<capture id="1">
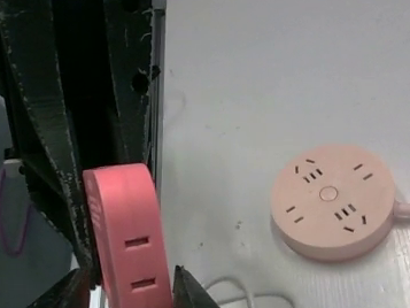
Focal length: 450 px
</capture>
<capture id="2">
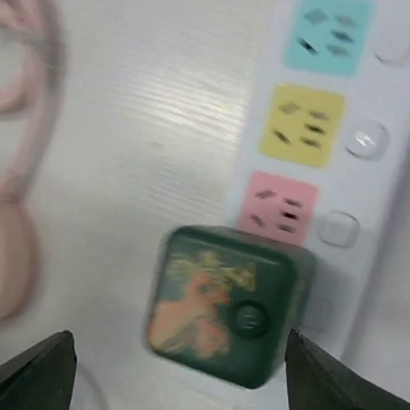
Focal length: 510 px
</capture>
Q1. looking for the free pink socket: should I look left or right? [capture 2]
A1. right

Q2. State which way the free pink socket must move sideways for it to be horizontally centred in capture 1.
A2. right

